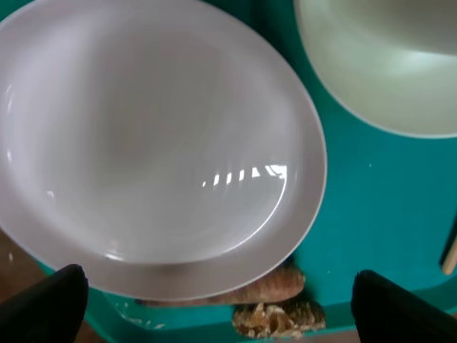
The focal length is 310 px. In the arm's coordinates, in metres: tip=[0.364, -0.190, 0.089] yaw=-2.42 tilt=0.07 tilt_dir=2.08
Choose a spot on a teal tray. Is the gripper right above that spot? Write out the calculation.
Teal tray: pixel (403, 180)
Spot straight below the gripper: (222, 155)
Error right in the picture ≈ 0.108 m
Error up in the picture ≈ -0.018 m
Picture right, in the arm's axes = (cos(yaw), sin(yaw)) = (cos(-2.42), sin(-2.42)) = (-0.751, -0.661)
Picture up, in the arm's axes = (-sin(yaw), cos(yaw)) = (0.661, -0.751)
Move = error right × picture right + error up × picture up = 0.108 × (-0.751, -0.661) + (-0.018) × (0.661, -0.751) = (-0.093, -0.058) m
Goal = tip + move = (0.364, -0.190) + (-0.093, -0.058) = (0.271, -0.248) m
Distance to move = √((-0.093)² + (-0.058)²) = 0.110 m
Lined up (within 0.02 m)? 0.110 ≥ 0.02, so no
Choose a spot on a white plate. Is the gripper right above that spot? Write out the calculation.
White plate: pixel (140, 137)
Spot straight below the gripper: (222, 155)
Error right in the picture ≈ -0.042 m
Error up in the picture ≈ 0.011 m
Picture right, in the arm's axes = (cos(yaw), sin(yaw)) = (cos(-2.42), sin(-2.42)) = (-0.751, -0.661)
Picture up, in the arm's axes = (-sin(yaw), cos(yaw)) = (0.661, -0.751)
Move = error right × picture right + error up × picture up = -0.042 × (-0.751, -0.661) + 0.011 × (0.661, -0.751) = (0.039, 0.020) m
Goal = tip + move = (0.364, -0.190) + (0.039, 0.020) = (0.403, -0.170) m
Distance to move = √(0.039² + 0.020²) = 0.044 m
Lined up (within 0.02 m)? 0.044 ≥ 0.02, so no
